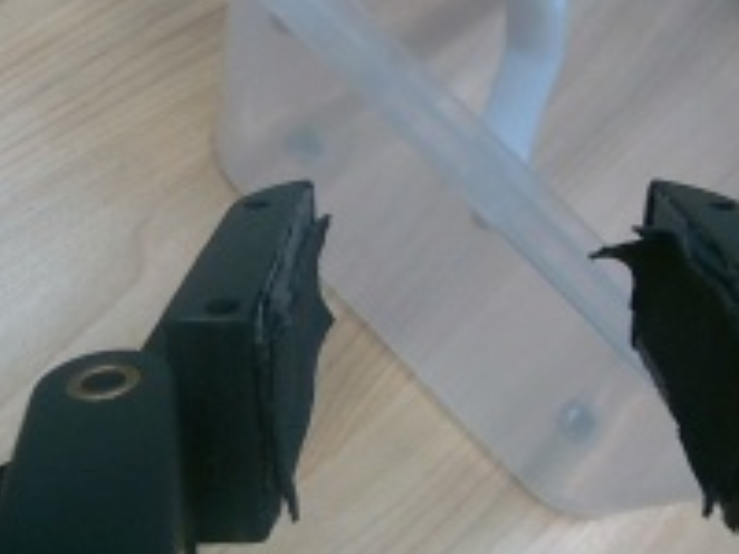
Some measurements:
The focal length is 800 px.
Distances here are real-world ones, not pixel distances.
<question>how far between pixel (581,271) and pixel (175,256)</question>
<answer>12.8 centimeters</answer>
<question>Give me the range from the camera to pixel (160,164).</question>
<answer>24.2 centimeters</answer>
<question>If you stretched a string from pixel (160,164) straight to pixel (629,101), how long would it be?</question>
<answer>17.3 centimeters</answer>
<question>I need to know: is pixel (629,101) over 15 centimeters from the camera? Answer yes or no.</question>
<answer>yes</answer>
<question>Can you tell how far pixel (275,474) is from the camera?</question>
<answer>8.4 centimeters</answer>
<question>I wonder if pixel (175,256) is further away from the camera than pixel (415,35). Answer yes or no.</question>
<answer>no</answer>
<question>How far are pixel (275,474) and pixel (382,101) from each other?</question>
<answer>8.7 centimeters</answer>
